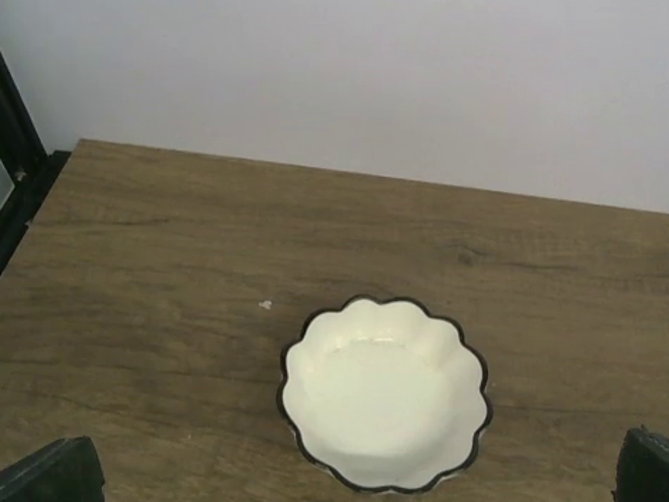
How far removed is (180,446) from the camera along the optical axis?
37.1cm

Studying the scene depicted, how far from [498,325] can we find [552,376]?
0.187 feet

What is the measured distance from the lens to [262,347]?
1.385 ft

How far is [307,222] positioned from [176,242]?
11.5 cm

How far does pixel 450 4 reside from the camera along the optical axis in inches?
16.03

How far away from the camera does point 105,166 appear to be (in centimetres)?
53.0

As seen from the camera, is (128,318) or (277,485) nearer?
(277,485)

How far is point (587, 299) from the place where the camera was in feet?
1.54

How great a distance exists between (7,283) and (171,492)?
22.0cm

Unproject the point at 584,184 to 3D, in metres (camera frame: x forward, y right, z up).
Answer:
(0.528, 0.243, 0.064)

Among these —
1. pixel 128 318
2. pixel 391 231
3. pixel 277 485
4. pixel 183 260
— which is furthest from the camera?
pixel 391 231

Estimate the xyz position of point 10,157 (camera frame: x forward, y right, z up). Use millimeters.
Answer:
(543, -311, 90)

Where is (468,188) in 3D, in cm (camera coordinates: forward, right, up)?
(54.4, 13.3, 6.1)

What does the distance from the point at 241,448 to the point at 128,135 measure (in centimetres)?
32.9

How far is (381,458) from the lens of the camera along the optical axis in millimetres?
364

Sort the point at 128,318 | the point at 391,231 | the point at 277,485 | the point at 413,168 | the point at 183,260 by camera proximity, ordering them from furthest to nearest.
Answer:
1. the point at 413,168
2. the point at 391,231
3. the point at 183,260
4. the point at 128,318
5. the point at 277,485

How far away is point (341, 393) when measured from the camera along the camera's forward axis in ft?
1.28

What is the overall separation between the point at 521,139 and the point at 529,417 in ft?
0.80

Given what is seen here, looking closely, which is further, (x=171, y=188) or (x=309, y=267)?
(x=171, y=188)

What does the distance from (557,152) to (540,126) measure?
0.115ft

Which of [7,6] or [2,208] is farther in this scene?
[2,208]

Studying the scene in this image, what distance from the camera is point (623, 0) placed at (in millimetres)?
388

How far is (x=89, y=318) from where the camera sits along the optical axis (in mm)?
428
